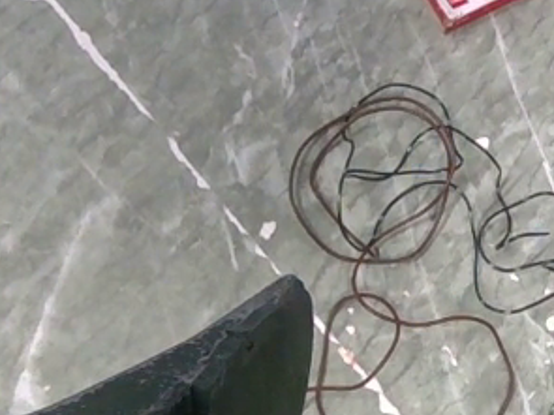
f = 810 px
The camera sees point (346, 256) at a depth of 0.382 metres.
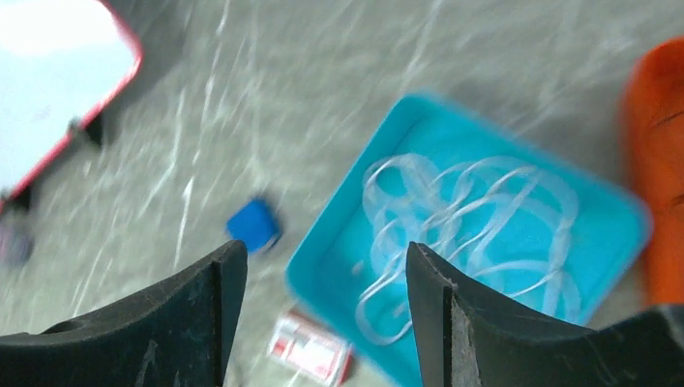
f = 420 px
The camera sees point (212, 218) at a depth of 0.439 metres.
